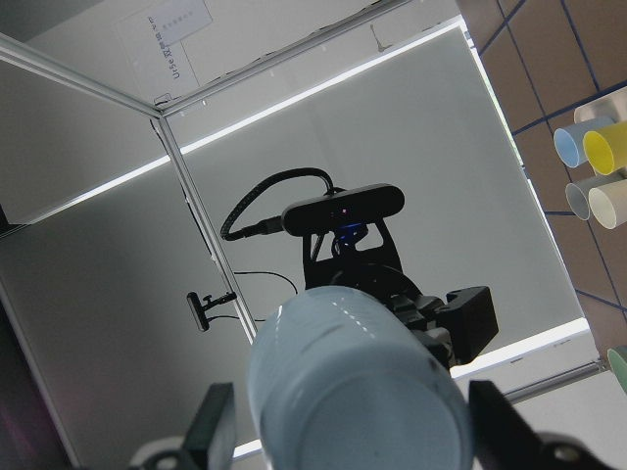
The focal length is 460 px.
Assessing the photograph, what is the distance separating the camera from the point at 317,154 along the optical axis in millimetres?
2499

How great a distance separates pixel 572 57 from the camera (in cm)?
83.3

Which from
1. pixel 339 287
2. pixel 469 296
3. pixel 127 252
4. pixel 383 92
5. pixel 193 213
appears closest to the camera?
pixel 339 287

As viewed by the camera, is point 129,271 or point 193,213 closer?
point 193,213

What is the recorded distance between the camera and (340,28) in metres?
1.30

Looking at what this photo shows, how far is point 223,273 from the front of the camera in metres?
1.36

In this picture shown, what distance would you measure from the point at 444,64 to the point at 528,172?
4.440 ft

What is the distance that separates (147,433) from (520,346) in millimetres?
2184

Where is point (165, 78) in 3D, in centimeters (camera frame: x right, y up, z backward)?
(-83.8, 87.1, -253.8)

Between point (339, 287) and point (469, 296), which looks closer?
point (339, 287)

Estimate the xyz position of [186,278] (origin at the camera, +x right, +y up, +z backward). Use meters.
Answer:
(-0.733, -0.248, -2.594)

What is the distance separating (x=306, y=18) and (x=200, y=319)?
182.8cm

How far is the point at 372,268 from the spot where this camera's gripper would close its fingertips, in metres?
0.14

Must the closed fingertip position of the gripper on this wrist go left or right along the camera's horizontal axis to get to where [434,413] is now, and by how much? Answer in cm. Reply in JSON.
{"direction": "right", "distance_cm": 2.3}

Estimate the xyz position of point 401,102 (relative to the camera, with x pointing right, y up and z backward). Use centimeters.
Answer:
(45.8, 71.1, -244.1)

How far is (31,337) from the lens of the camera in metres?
2.72

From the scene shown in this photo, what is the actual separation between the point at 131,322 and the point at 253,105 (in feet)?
4.69

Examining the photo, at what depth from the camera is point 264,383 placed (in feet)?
0.49

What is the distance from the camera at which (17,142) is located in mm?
2631

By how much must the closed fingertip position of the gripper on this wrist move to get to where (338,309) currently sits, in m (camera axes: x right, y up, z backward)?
(-0.003, 0.029, -0.012)

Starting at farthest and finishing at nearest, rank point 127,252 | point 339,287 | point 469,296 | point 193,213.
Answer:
point 127,252 > point 193,213 > point 469,296 > point 339,287

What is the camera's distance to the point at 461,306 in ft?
0.77

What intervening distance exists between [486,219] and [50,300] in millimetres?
2538

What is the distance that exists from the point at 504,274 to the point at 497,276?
0.122 feet

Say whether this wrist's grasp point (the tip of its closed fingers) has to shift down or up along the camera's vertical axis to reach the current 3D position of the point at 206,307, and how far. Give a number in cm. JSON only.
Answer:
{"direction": "down", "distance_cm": 16.0}

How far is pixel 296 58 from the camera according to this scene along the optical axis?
1.36 meters

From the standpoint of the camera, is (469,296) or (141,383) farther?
(141,383)
